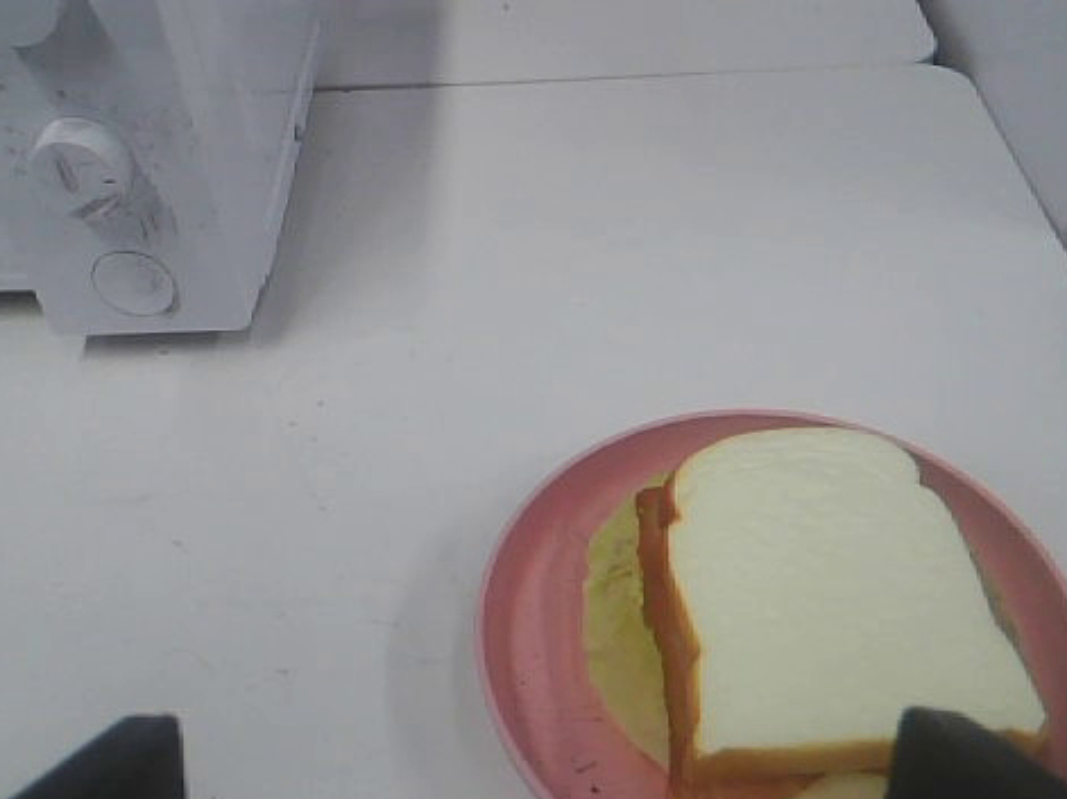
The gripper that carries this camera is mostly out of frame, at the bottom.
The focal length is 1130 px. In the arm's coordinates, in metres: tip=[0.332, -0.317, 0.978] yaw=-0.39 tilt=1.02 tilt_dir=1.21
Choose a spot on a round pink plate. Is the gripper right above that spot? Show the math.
Round pink plate: pixel (547, 657)
Where the gripper would land: below the picture
Gap right in the picture ≈ 0.002 m
Gap up in the picture ≈ 0.156 m
Picture right, in the arm's axes = (cos(yaw), sin(yaw)) = (cos(-0.39), sin(-0.39)) = (0.925, -0.380)
Picture up, in the arm's axes = (-sin(yaw), cos(yaw)) = (0.380, 0.925)
Move = gap right * picture right + gap up * picture up = 0.002 * (0.925, -0.380) + 0.156 * (0.380, 0.925) = (0.061, 0.144) m
Target = tip + move = (0.332, -0.317) + (0.061, 0.144) = (0.393, -0.173) m
Length of the move = sqrt(0.061^2 + 0.144^2) = 0.156 m
Lined up (within 0.02 m)? 0.156 >= 0.02, so no
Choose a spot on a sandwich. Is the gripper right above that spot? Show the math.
Sandwich: pixel (841, 600)
Where the gripper would land: below the picture
Gap right in the picture ≈ 0.097 m
Gap up in the picture ≈ 0.150 m
Picture right, in the arm's axes = (cos(yaw), sin(yaw)) = (cos(-0.39), sin(-0.39)) = (0.925, -0.380)
Picture up, in the arm's axes = (-sin(yaw), cos(yaw)) = (0.380, 0.925)
Move = gap right * picture right + gap up * picture up = 0.097 * (0.925, -0.380) + 0.150 * (0.380, 0.925) = (0.147, 0.102) m
Target = tip + move = (0.332, -0.317) + (0.147, 0.102) = (0.479, -0.215) m
Length of the move = sqrt(0.147^2 + 0.102^2) = 0.179 m
Lined up (within 0.02 m)? 0.179 >= 0.02, so no
